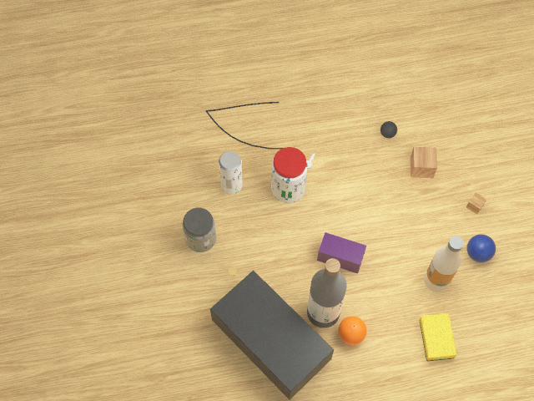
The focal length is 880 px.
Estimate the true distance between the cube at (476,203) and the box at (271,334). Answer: 0.60 m
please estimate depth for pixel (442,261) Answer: 1.92 m
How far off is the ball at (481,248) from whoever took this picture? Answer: 2.03 m
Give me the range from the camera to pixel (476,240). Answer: 2.04 m
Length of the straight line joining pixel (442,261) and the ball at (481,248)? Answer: 0.16 m
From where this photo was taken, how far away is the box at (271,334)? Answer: 1.92 m
